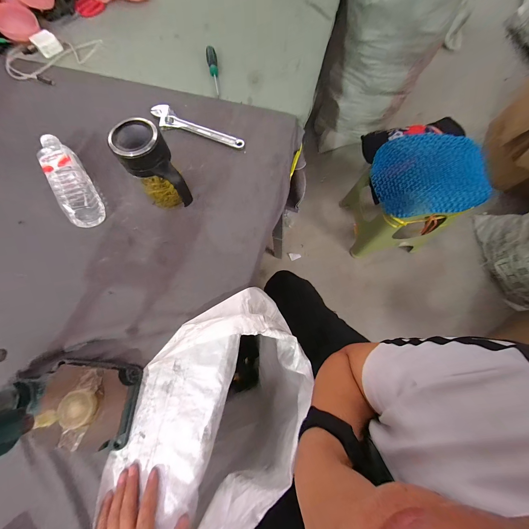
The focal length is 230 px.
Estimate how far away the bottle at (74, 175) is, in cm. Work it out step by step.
Endpoints: (43, 134), (94, 226)
Actual size ≈ 21.3 cm
Size in the image = sqrt((94 - 43)^2 + (226 - 134)^2) = 105 px
Distance from the camera = focal length * actual size / size in the image = 230 * 21.3 / 105 = 46.7 cm
